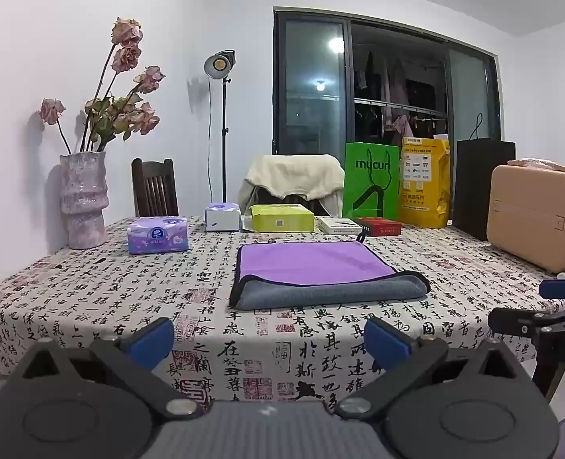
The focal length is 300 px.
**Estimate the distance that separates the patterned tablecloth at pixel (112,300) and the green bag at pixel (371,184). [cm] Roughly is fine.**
82 cm.

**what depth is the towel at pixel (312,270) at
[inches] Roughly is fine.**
20 in.

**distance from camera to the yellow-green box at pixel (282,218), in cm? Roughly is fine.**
81 cm.

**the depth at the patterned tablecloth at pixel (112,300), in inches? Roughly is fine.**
15 in.

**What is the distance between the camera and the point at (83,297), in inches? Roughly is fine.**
15 in.

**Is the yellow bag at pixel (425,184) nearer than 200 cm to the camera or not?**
Yes.

